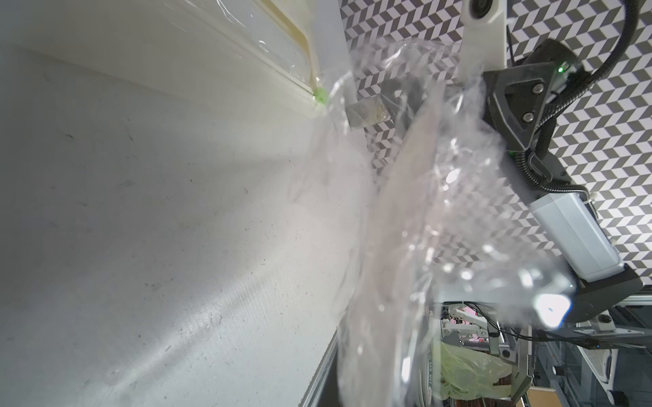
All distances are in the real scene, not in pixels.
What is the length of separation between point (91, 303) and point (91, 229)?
4.0 cm

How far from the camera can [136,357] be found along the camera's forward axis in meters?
0.15

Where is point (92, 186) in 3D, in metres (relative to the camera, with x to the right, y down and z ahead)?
(-0.147, -0.013, 0.140)

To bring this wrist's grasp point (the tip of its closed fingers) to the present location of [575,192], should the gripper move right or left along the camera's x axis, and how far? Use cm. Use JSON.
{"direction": "right", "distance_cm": 30.4}

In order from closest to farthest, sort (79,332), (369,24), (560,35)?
1. (79,332)
2. (560,35)
3. (369,24)

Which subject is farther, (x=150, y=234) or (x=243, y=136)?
(x=243, y=136)

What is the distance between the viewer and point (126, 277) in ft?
0.49

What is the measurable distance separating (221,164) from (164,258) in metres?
0.10

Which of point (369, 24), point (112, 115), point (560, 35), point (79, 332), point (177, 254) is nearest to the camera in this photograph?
point (79, 332)

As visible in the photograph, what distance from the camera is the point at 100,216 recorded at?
141mm

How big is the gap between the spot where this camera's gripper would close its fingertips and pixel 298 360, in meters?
0.23

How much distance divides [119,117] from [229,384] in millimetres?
219

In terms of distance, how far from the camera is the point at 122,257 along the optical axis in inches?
5.87

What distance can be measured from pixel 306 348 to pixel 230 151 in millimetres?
251

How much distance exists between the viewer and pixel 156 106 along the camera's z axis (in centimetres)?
17.7

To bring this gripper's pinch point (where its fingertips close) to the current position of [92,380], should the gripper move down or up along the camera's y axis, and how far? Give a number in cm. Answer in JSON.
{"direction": "down", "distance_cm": 4.2}

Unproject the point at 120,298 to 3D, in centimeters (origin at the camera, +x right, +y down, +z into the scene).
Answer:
(-13.6, 5.4, 14.6)

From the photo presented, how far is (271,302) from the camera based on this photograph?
0.26 m

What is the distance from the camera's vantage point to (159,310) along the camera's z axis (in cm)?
16.5

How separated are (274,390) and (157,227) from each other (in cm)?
19.9

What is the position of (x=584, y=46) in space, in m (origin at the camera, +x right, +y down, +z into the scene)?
(0.527, -0.319, 0.477)

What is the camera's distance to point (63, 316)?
12.3cm

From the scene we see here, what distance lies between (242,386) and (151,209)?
170mm

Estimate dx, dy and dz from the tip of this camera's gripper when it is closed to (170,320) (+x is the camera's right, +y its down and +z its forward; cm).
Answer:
(-12.2, 2.9, 7.6)

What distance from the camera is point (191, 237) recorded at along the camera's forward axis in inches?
7.60

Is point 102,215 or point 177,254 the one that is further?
point 177,254

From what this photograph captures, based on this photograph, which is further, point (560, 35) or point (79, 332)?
point (560, 35)
